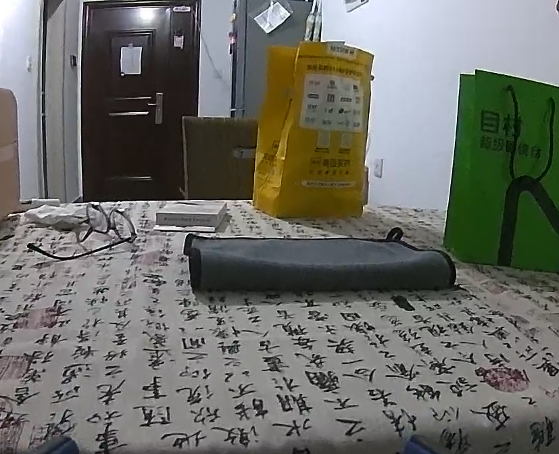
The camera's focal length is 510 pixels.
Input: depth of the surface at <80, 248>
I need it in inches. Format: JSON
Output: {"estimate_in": 24.9}
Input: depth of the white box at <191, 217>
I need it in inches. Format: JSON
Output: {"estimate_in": 29.9}
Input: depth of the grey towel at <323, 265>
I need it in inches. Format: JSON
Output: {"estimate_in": 20.5}
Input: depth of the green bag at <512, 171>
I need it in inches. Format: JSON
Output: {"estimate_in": 25.5}
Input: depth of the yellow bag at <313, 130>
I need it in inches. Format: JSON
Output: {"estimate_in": 32.9}
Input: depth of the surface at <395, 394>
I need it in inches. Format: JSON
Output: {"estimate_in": 12.6}
